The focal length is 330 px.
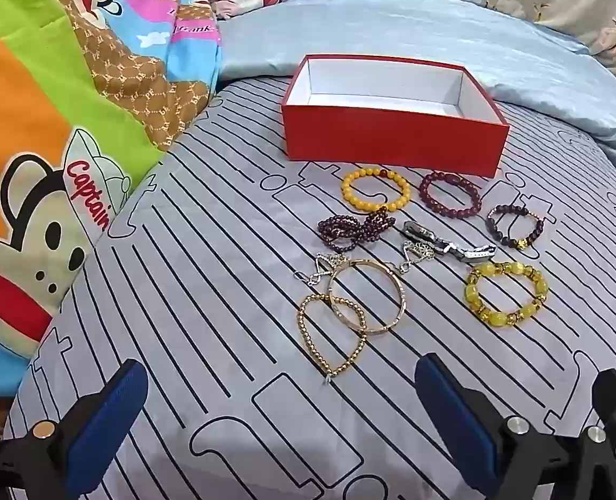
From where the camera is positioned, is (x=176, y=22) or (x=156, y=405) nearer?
(x=156, y=405)

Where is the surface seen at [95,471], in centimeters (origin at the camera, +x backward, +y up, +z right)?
(-5.8, -5.9, -5.5)

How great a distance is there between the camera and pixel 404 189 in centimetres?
29.6

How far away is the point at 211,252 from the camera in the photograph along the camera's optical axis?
267mm

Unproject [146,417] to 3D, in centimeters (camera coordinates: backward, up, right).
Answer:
(-17.7, -11.2, -10.6)

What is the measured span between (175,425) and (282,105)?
11.16 inches

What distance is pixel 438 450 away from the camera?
15.9 centimetres

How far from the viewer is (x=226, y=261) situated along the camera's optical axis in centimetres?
26.0

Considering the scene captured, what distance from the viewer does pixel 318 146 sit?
32.3 cm

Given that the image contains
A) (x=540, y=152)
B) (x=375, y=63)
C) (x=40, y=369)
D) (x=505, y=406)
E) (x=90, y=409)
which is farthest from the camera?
(x=375, y=63)

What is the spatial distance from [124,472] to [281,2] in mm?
1278

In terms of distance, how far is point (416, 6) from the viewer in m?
0.82

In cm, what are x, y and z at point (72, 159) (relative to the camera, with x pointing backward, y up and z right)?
(-24.9, 9.1, -22.6)

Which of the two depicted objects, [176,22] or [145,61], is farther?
[176,22]

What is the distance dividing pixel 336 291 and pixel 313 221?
7.2 centimetres

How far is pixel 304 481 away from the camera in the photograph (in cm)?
15.4

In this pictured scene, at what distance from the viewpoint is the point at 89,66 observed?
0.31 meters

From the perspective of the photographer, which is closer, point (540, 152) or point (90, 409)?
point (90, 409)

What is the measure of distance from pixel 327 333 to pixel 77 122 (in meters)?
0.31

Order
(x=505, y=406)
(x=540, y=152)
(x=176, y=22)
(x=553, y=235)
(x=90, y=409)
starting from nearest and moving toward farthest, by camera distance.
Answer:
1. (x=90, y=409)
2. (x=505, y=406)
3. (x=553, y=235)
4. (x=540, y=152)
5. (x=176, y=22)

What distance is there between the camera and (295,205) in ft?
0.97

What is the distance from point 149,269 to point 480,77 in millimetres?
535

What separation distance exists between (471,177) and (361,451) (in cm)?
28.2
